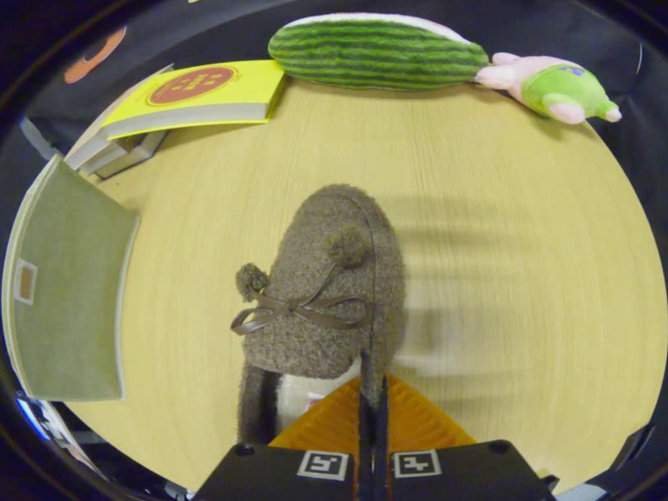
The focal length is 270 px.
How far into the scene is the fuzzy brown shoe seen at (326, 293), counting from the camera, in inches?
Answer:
about 5.2 inches
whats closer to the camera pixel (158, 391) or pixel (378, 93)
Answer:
pixel (158, 391)
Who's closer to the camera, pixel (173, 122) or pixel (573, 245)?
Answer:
pixel (573, 245)
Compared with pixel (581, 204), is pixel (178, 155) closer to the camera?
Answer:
nope
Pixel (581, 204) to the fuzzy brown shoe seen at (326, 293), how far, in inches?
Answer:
about 11.9 inches
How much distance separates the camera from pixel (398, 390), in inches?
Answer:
about 4.7 inches
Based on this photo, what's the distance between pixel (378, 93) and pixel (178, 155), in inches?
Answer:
about 12.1 inches
